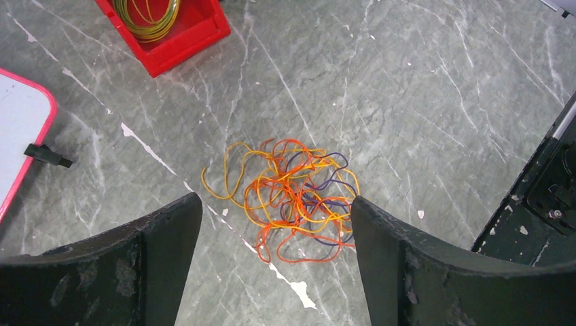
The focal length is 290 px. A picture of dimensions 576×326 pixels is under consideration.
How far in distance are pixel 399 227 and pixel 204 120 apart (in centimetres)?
32.7

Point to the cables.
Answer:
[292,204]

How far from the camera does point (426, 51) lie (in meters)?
0.43

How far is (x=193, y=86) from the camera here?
0.39m

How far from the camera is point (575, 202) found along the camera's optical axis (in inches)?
14.72

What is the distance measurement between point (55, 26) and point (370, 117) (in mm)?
452

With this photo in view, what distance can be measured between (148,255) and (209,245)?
262 millimetres

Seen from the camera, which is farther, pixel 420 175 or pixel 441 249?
pixel 420 175

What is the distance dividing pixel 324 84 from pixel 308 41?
0.07m

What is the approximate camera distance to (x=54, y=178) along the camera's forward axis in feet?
1.14

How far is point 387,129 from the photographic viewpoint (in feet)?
1.30

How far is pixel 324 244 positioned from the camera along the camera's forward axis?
35.1cm

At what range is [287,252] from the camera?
346 millimetres

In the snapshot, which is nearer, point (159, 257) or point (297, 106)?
point (159, 257)

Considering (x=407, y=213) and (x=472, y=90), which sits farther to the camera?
(x=472, y=90)

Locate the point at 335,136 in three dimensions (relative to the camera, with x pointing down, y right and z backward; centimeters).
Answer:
(-3.8, 6.4, -38.8)

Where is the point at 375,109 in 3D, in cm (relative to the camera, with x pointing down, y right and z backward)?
(-7.6, 12.1, -40.3)

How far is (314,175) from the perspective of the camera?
1.221ft
